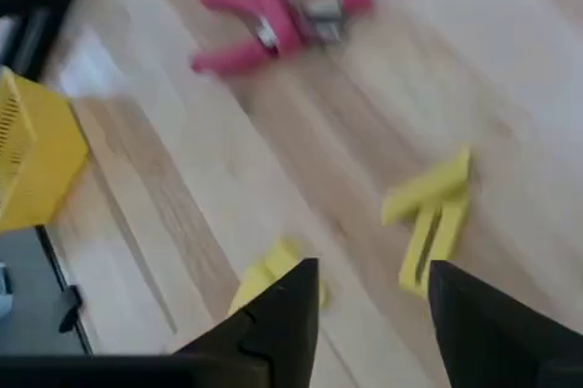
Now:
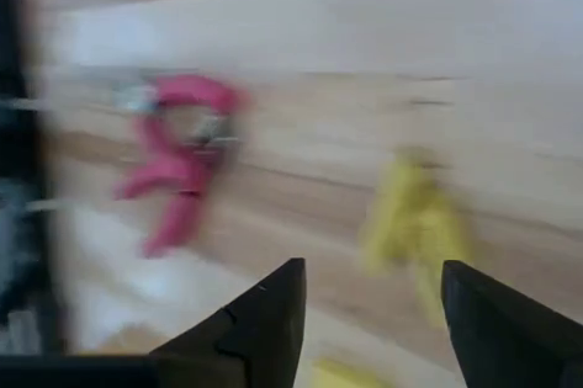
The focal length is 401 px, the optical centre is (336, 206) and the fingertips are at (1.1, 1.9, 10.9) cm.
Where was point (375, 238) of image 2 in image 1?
[401, 201]
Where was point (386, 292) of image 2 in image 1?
[380, 238]
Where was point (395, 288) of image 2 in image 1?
[389, 239]
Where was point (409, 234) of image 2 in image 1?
[430, 212]
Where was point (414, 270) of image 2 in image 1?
[411, 236]
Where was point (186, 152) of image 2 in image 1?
[293, 13]
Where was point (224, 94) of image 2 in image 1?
out of view
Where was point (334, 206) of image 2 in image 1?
[382, 148]
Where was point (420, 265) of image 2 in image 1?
[420, 236]
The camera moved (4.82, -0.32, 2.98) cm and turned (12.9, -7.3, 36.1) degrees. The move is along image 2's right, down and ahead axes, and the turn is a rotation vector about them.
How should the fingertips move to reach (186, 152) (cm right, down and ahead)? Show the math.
Match in image 1: (293, 13)
Lens distortion: small
With the camera's turn undone = (293, 13) rotated by (-12.9, 7.3, -36.1) degrees = (272, 153)
Shift in x = 272 − 186 = 86 px
Pixels from centre = 272 − 336 = -64 px
Depth = (focal length × move right − pixels from centre × move ahead) / shift = (401 × 4.82 − (-64) × 2.98) / 86 = (1932.82 − (-190.72)) / 86 = 2123.54 / 86 = 24.7 cm
Right of the camera = (x − centre x) × depth / focal length = (186 − 336) × 24.7 / 401 = -9.2 cm
Down from the camera = (y − centre y) × depth / focal length = (152 − 206) × 24.7 / 401 = -3.3 cm
Offset = (right, down, depth) − fingertips = (-9.2, -3.3, 24.7) − (1.1, 1.9, 10.9) = (-10.3, -5.2, 13.8) cm
Between the fingers? no
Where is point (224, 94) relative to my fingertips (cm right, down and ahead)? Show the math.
Match in image 1: out of view, so can't triangulate
Depth by eye ≈ 23.7 cm
Right of the camera = (x − centre x) × depth / focal length = (224 − 336) × 23.7 / 401 = -6.6 cm
Down from the camera = (y − centre y) × depth / focal length = (94 − 206) × 23.7 / 401 = -6.6 cm
Offset = (right, down, depth) − fingertips = (-6.6, -6.6, 23.7) − (1.1, 1.9, 10.9) = (-7.7, -8.5, 12.8) cm
Between the fingers? no
